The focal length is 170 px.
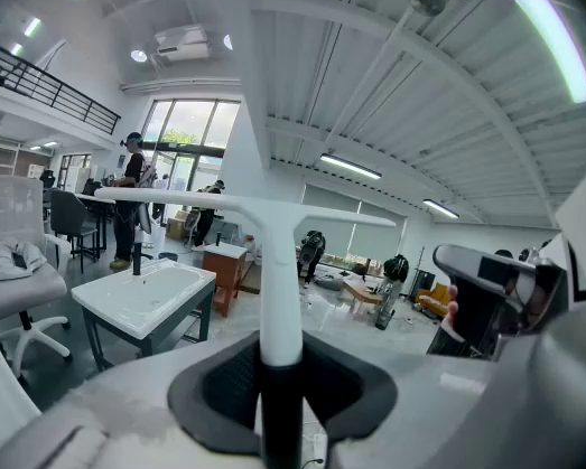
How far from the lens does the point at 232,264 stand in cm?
168.9

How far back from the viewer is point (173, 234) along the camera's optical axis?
365.0cm

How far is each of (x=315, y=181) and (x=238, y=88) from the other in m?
3.648

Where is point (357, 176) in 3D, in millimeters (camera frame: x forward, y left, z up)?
(4118, -1651, 1475)

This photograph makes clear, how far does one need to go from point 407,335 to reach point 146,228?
422.1 cm

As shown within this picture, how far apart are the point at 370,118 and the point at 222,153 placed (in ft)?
13.325

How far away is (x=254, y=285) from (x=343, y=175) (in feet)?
11.513

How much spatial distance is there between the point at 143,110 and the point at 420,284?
10932 millimetres

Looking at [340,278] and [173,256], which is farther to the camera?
[340,278]

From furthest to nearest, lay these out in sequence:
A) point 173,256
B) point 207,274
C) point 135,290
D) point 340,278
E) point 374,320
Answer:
point 340,278 → point 374,320 → point 173,256 → point 207,274 → point 135,290

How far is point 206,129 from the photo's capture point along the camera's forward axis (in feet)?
14.339

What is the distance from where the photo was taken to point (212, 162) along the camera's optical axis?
450.7 cm

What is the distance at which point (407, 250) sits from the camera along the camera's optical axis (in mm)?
5010

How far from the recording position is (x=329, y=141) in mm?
2540

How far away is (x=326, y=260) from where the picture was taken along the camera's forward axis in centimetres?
486.3

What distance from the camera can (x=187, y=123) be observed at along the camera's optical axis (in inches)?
170.10

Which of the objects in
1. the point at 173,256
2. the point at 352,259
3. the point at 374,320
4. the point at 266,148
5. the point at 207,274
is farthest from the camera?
the point at 352,259

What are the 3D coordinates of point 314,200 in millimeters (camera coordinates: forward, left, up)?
(4644, -591, 926)

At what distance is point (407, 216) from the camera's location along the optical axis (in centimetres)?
494.0

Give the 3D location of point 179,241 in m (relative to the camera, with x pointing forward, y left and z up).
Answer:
(3.487, 2.670, -0.134)

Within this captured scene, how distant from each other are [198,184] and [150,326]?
5.068m

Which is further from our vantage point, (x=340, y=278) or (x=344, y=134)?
(x=340, y=278)

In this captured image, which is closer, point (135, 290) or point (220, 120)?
point (135, 290)
